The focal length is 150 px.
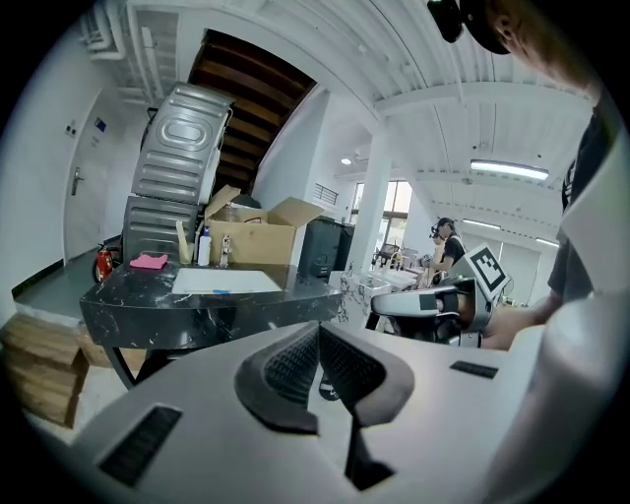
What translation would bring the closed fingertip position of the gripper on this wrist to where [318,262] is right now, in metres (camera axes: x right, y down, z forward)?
(0.033, 0.084, 1.531)

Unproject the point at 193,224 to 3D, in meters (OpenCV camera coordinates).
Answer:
(-0.803, -0.167, 0.818)

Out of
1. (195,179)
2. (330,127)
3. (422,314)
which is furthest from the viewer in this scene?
(330,127)

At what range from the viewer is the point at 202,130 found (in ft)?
2.21

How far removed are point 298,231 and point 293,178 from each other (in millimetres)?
590

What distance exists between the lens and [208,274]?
1.964 ft

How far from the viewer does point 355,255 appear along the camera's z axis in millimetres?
1778

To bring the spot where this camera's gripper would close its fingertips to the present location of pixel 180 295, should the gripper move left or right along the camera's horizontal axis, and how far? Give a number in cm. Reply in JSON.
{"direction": "left", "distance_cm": 42.4}

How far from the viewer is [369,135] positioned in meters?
2.06

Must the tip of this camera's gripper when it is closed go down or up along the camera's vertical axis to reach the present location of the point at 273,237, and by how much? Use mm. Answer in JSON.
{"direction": "up", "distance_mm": 131}

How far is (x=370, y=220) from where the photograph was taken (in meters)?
1.66

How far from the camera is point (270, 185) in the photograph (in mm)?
1885

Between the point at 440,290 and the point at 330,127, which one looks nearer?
the point at 440,290

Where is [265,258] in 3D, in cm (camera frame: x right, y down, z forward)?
(-32.3, 5.5, 94.1)

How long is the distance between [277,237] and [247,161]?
1863mm

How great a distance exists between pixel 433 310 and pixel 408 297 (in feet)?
0.11

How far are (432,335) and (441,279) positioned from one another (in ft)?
0.28

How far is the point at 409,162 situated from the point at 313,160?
7.198 feet

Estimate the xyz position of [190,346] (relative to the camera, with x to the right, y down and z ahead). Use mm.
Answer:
(-380, 298, 326)

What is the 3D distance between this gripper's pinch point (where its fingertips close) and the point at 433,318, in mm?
153

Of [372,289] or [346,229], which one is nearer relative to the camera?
[372,289]

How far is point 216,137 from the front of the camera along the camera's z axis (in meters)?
0.75

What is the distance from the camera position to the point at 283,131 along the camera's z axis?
68.56 inches

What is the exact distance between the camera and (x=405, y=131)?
1614 millimetres

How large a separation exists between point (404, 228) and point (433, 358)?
6.17 meters

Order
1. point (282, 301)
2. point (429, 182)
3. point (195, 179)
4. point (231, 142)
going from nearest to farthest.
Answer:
point (282, 301)
point (195, 179)
point (231, 142)
point (429, 182)
